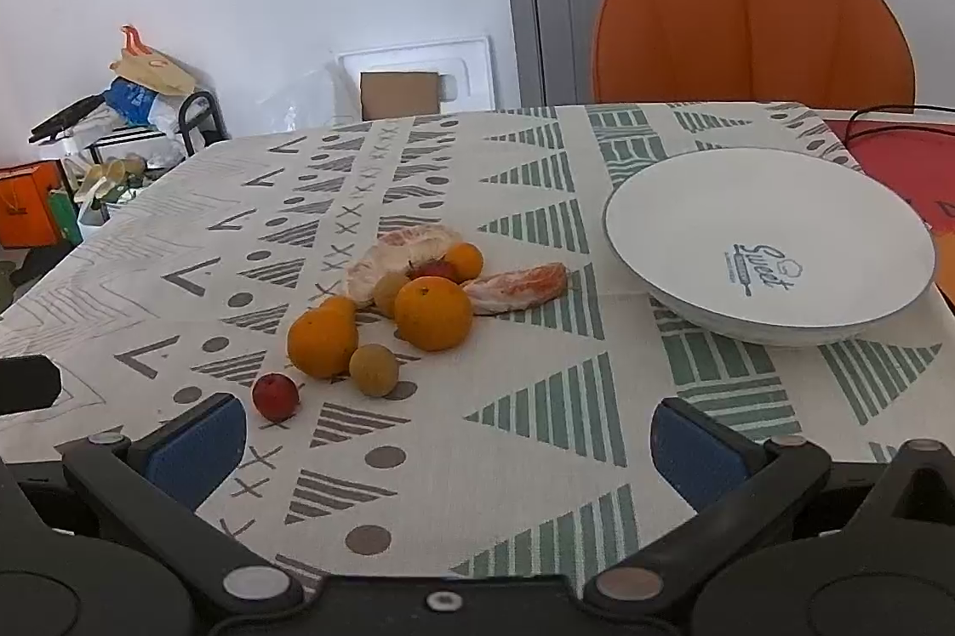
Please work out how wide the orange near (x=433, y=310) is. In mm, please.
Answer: 41mm
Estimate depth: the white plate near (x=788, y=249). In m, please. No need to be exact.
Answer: 0.37m
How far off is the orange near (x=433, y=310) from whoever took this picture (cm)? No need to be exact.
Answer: 33cm
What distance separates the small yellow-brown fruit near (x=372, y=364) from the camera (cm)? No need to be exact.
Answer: 32cm
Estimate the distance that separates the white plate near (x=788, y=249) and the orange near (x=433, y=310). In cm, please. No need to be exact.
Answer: 23cm
